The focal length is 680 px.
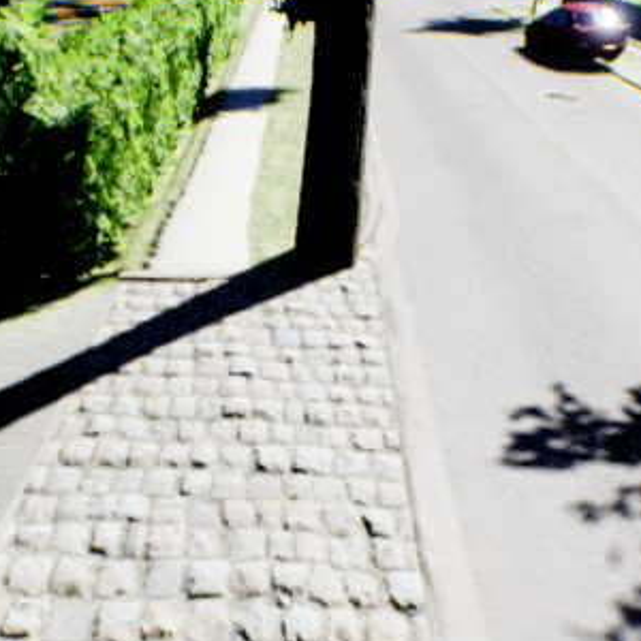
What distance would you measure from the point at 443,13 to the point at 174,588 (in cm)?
3745

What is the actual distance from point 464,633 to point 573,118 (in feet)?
54.5

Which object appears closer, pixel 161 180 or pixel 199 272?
pixel 199 272

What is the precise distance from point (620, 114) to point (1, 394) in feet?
58.7

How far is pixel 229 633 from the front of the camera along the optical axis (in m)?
4.28

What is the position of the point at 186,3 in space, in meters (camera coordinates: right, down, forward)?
(-2.97, -6.70, 15.62)

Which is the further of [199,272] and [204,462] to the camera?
[199,272]

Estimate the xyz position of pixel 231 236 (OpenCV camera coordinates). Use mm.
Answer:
(-1338, -1172, 10174)

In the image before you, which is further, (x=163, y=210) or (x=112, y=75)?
(x=163, y=210)

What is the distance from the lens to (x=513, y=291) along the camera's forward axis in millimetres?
9433

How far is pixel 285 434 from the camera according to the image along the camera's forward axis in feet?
20.4

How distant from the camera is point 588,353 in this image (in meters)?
8.13

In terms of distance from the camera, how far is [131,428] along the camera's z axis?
6158mm

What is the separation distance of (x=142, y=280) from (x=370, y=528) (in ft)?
16.3

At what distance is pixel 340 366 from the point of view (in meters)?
7.40

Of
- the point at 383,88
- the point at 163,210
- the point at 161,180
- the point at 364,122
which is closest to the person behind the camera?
the point at 364,122

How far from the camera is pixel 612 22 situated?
25.0 meters

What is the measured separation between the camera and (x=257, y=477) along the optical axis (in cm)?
565

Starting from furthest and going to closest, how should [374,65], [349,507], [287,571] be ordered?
[374,65] → [349,507] → [287,571]

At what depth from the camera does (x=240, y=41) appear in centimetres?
2594

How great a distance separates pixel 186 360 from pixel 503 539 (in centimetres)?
368

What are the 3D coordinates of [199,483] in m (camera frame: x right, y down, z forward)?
(-1.03, 1.39, 5.54)

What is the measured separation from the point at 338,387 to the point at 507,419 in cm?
168
